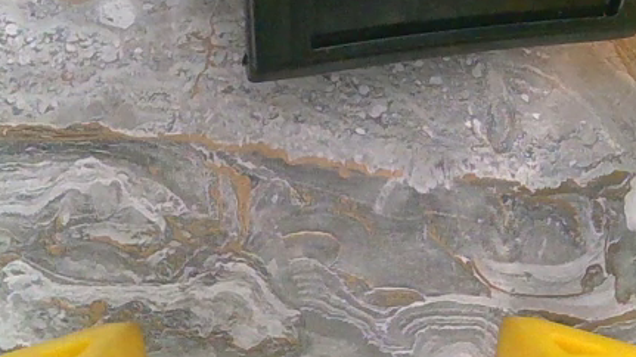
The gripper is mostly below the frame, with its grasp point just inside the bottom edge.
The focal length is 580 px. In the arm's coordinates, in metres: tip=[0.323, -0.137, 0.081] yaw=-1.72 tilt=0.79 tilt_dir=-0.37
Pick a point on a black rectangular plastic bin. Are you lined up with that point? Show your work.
Black rectangular plastic bin: pixel (449, 2)
Spot straight below the gripper: (263, 342)
Gap right in the image ≈ 0.040 m
Gap up in the image ≈ 0.085 m
Image right, in the arm's axes = (cos(yaw), sin(yaw)) = (cos(-1.72), sin(-1.72)) = (-0.149, -0.989)
Image up, in the arm's axes = (-sin(yaw), cos(yaw)) = (0.989, -0.149)
Move = gap right · image right + gap up · image up = 0.040 · (-0.149, -0.989) + 0.085 · (0.989, -0.149) = (0.078, -0.052) m
New position = tip + move = (0.323, -0.137) + (0.078, -0.052) = (0.401, -0.189) m
Length of the move = √(0.078² + (-0.052)²) = 0.094 m
Lined up (within 0.02 m)? 0.094 ≥ 0.02, so no
